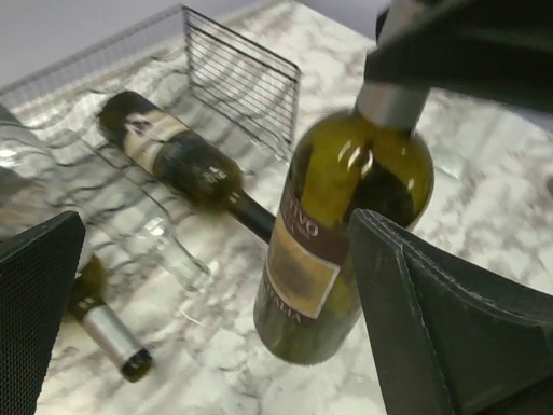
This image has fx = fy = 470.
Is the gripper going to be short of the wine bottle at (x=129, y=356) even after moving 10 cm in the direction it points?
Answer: no
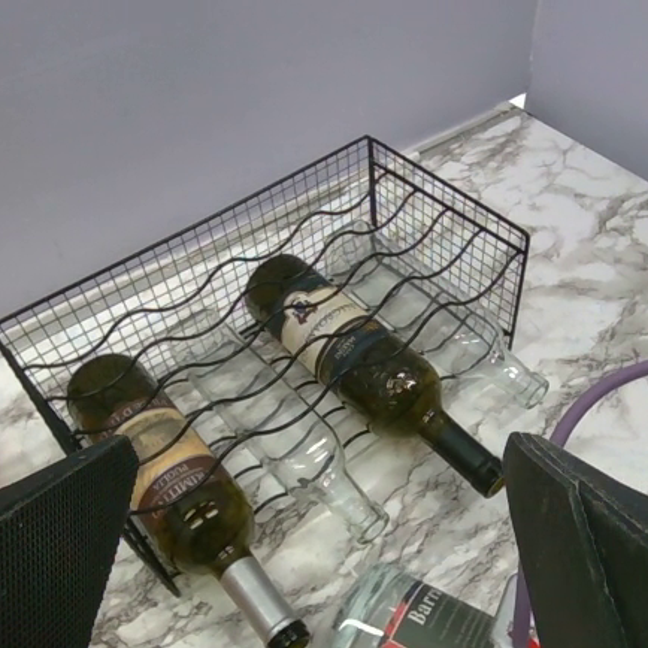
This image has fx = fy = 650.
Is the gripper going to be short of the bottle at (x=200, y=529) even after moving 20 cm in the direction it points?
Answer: no
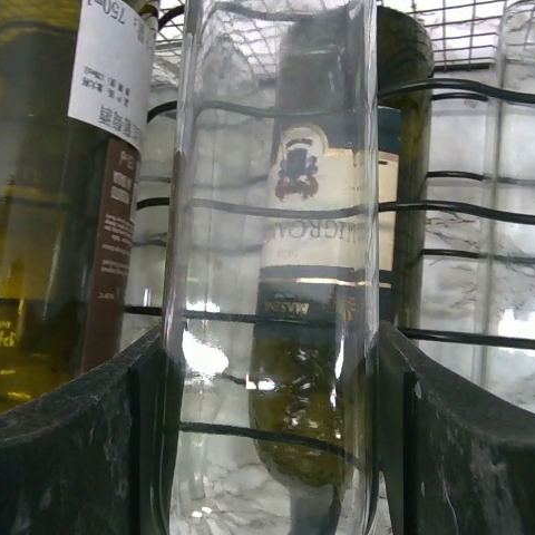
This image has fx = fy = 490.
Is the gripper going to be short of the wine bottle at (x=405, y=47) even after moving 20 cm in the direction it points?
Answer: no
